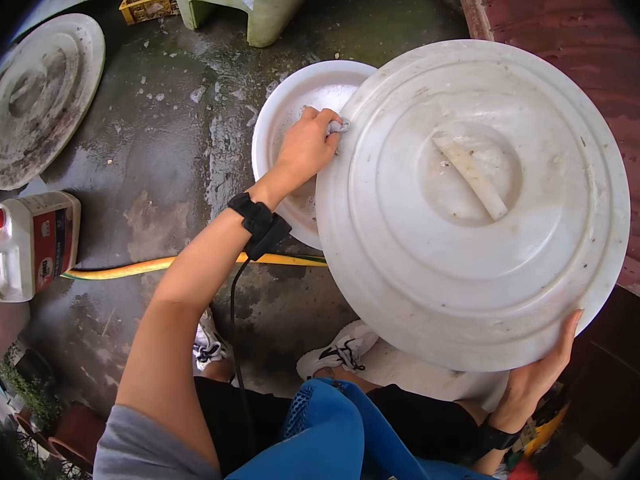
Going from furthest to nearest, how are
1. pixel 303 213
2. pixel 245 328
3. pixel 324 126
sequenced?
pixel 245 328
pixel 303 213
pixel 324 126

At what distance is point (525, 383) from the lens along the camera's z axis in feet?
0.556

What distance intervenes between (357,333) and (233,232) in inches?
17.29

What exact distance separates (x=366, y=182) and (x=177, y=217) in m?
0.369

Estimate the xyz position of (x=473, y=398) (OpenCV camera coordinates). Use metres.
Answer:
(1.038, 1.065, 1.156)

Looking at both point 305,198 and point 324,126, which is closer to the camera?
point 324,126

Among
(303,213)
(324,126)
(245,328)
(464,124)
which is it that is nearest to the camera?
(464,124)

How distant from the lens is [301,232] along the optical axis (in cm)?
39.7

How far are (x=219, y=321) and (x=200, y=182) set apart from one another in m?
0.315

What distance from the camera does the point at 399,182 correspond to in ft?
1.028

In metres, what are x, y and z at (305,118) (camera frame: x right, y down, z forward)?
(-0.022, -0.177, 0.326)

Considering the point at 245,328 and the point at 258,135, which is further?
the point at 245,328

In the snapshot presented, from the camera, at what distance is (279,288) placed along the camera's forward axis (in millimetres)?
546

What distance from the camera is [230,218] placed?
26.4 centimetres

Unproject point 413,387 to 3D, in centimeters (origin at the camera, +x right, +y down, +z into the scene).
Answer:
(37.9, 60.1, 81.7)

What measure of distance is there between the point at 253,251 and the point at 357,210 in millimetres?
161

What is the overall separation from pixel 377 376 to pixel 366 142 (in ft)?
2.355

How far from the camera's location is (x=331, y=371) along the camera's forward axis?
518 millimetres

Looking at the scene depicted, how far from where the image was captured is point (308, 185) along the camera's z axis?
0.459 meters

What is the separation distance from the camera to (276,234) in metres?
0.328

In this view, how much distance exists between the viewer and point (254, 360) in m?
0.582

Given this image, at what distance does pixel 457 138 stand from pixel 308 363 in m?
0.584
